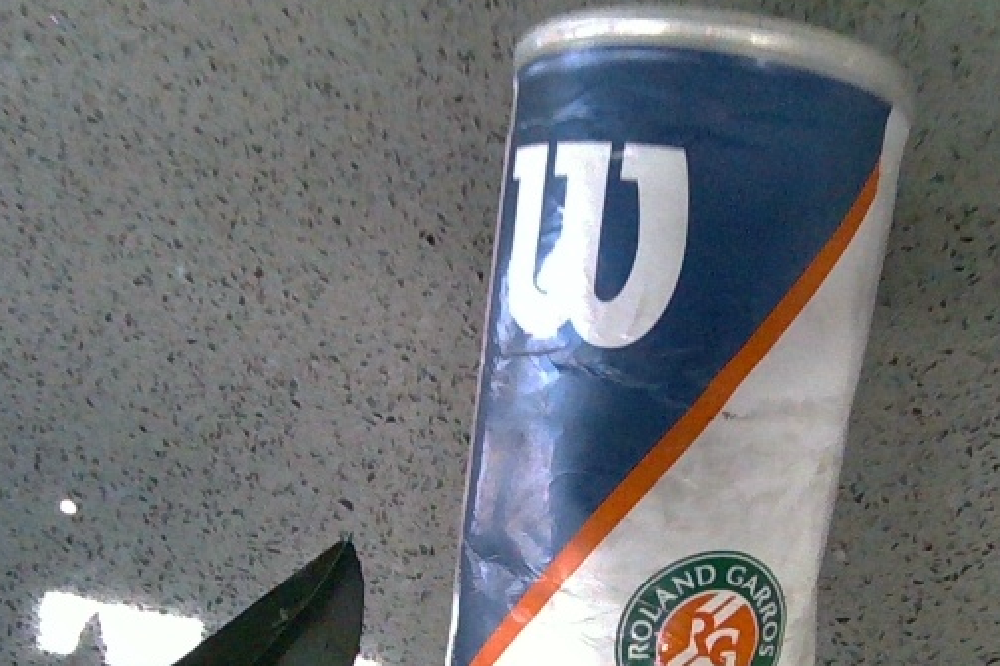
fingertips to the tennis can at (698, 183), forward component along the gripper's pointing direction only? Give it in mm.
35 millimetres

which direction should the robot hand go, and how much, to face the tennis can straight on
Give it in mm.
Right by 4 millimetres, then up by 40 millimetres

